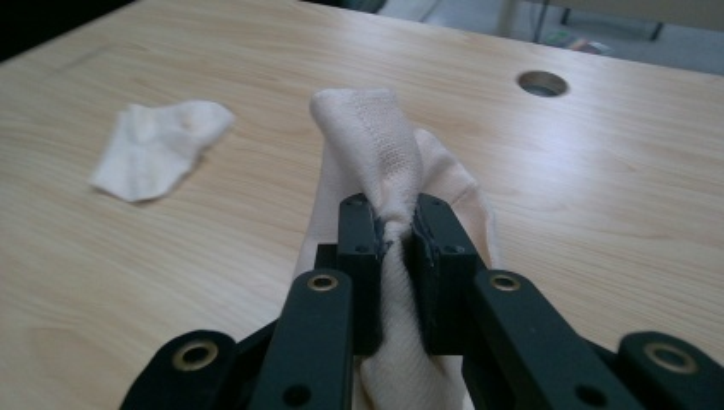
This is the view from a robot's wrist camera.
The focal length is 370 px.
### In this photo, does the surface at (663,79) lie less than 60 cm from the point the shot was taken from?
Yes

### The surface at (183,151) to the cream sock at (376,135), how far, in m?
0.236 m

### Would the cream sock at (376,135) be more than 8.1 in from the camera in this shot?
No

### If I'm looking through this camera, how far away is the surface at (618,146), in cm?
30.0 cm

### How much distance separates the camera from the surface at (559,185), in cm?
27.3 cm

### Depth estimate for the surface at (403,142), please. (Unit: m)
0.111 m

